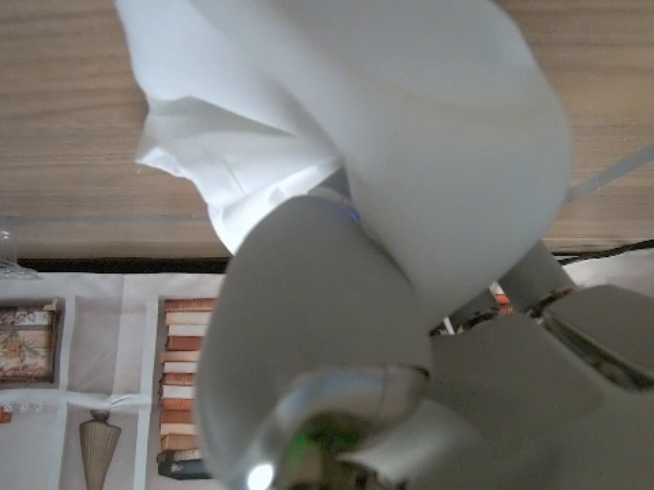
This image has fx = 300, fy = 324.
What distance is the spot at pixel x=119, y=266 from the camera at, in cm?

~53.8 centimeters

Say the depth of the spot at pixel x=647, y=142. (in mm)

~153 millimeters

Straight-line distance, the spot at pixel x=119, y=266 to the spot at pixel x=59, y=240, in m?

~0.123 meters

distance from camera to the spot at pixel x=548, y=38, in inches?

~3.9 inches

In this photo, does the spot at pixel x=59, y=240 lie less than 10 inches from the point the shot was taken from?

Nope

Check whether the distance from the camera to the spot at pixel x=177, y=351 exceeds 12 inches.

Yep

